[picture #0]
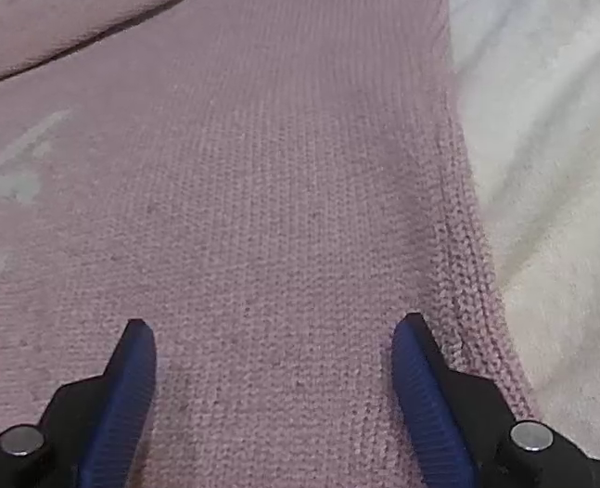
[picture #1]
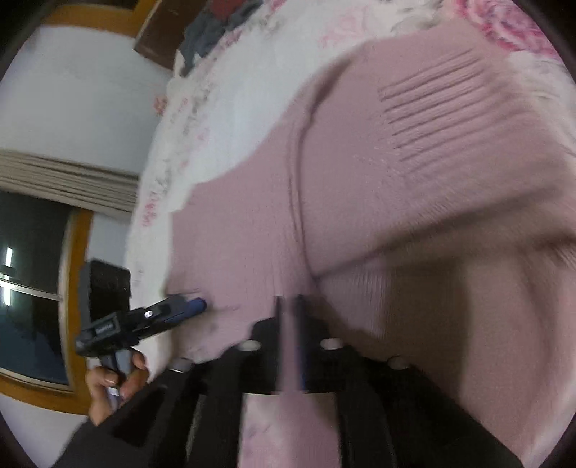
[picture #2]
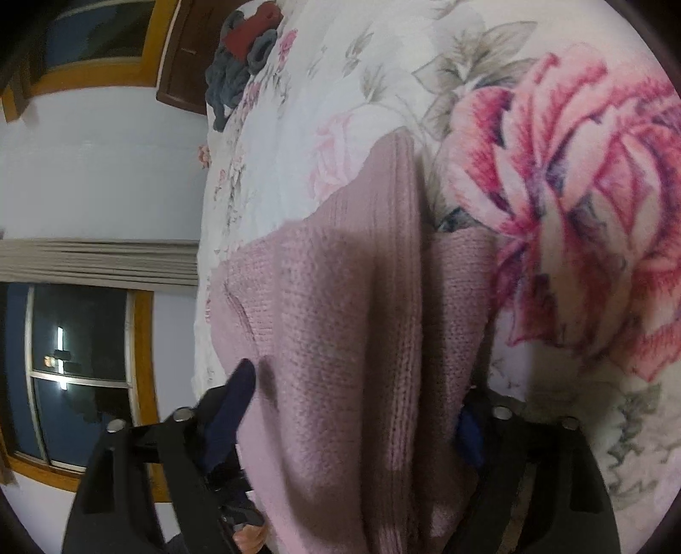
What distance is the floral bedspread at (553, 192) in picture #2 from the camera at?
47 mm
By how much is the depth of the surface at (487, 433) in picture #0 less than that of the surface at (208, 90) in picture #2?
694 mm
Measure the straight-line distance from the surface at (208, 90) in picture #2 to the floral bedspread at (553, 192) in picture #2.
1284 mm
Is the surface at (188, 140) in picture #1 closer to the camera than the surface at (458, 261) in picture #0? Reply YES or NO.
NO
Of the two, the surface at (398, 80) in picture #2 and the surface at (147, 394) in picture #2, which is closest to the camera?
The surface at (398, 80) in picture #2
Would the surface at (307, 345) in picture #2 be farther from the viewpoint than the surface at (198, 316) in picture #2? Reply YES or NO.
NO
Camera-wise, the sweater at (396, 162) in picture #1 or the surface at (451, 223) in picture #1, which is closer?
The surface at (451, 223) in picture #1
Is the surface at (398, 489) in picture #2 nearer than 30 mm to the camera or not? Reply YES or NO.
NO
